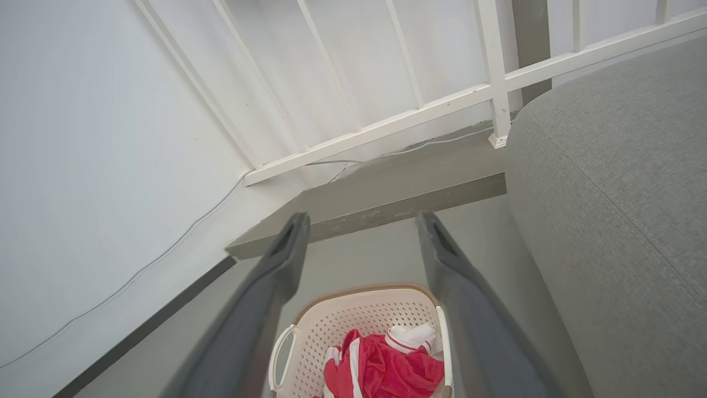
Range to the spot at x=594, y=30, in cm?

Roughly 62.8cm.

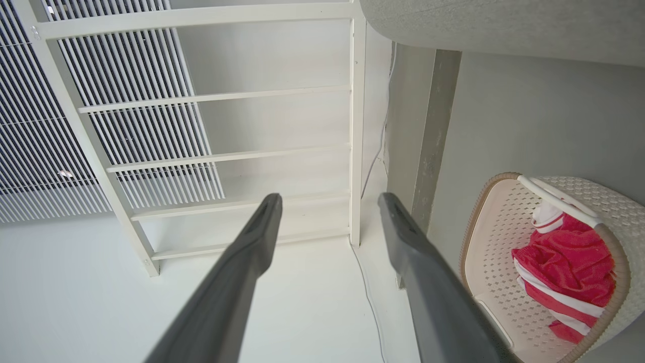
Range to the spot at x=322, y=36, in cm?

Roughly 88.7cm.

